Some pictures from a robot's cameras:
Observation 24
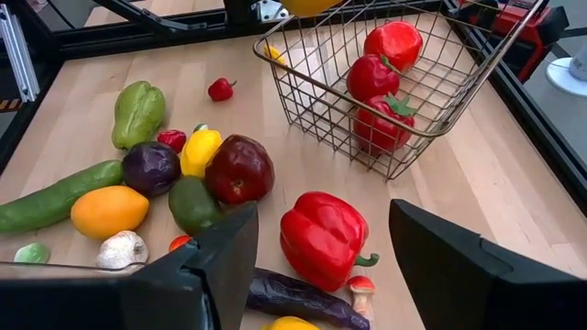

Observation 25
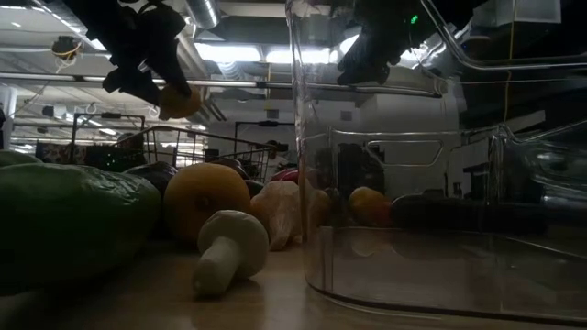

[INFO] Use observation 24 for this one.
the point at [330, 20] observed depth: 54.1 cm
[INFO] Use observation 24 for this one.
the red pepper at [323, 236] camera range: 25.6 cm
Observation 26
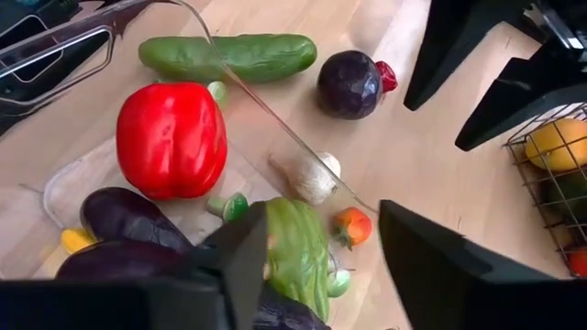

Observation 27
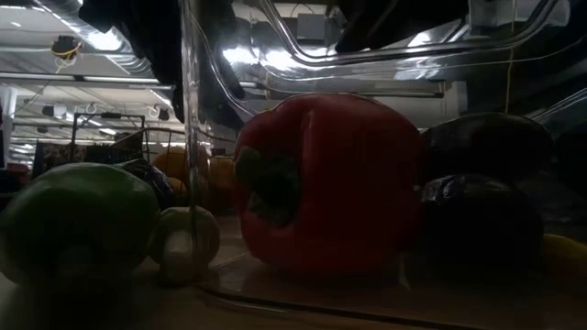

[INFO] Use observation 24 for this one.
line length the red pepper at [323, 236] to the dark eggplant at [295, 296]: 6.3 cm
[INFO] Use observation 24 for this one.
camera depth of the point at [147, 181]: 34.3 cm
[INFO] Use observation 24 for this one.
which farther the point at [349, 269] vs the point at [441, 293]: the point at [349, 269]
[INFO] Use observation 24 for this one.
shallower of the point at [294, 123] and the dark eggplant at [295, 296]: the dark eggplant at [295, 296]
